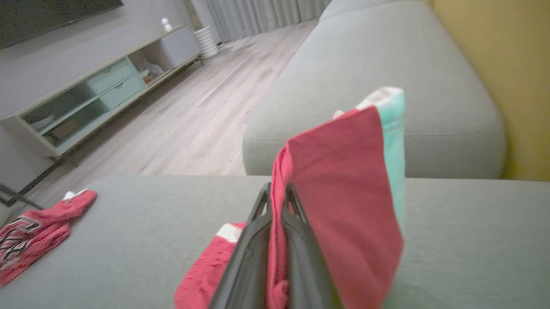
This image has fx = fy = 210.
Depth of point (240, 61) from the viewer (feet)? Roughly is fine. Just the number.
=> 8
